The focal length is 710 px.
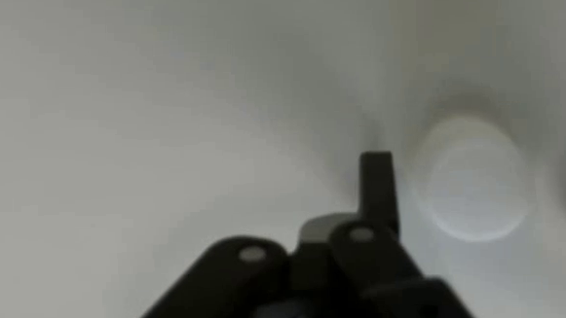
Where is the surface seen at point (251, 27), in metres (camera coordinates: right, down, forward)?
(-0.007, -0.030, 0.162)

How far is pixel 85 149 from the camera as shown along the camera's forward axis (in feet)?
0.582

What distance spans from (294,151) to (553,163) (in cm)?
6.0

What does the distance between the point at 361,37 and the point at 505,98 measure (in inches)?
1.39

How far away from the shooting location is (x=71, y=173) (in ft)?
0.590

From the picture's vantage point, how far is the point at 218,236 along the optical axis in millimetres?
178

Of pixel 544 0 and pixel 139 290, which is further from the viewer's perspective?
pixel 139 290

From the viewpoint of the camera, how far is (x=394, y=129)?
0.163 meters

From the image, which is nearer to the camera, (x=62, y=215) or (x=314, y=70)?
(x=314, y=70)

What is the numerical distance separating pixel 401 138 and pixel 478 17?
1.29 inches

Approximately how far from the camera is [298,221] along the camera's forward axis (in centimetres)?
17.3

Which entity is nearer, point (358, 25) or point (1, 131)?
point (358, 25)

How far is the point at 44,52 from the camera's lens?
0.172 m

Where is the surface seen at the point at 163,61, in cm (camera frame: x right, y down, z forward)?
(-2.7, -2.3, 16.8)

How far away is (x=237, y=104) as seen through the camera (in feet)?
0.551

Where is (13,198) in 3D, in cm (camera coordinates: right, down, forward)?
(-6.5, 0.9, 18.4)

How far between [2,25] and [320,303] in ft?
0.342

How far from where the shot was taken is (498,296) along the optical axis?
0.558 feet

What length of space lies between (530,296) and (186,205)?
0.281 feet

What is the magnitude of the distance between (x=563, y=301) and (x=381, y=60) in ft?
0.239

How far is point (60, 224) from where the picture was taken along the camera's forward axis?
18.4cm
